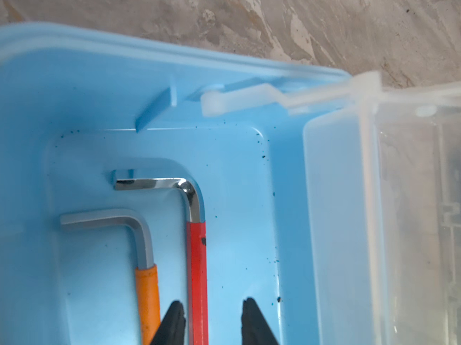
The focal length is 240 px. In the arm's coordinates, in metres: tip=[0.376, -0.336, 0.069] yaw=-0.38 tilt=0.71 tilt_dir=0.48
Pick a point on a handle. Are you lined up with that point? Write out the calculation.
Handle: at (196, 257)
Where the gripper would land if it went straight down: (167, 276)
Offset right in the picture ≈ 0.017 m
Offset up in the picture ≈ 0.010 m
Picture right, in the arm's axes = (cos(yaw), sin(yaw)) = (cos(-0.38), sin(-0.38)) = (0.929, -0.371)
Picture up, in the arm's axes = (-sin(yaw), cos(yaw)) = (0.371, 0.929)
Move = offset right * picture right + offset up * picture up = 0.017 * (0.929, -0.371) + 0.010 * (0.371, 0.929) = (0.020, 0.003) m
New position = tip + move = (0.376, -0.336) + (0.020, 0.003) = (0.396, -0.333) m
Distance to move = sqrt(0.020^2 + 0.003^2) = 0.02022 m
Lined up (within 0.02 m)? 0.02022 >= 0.02, so no
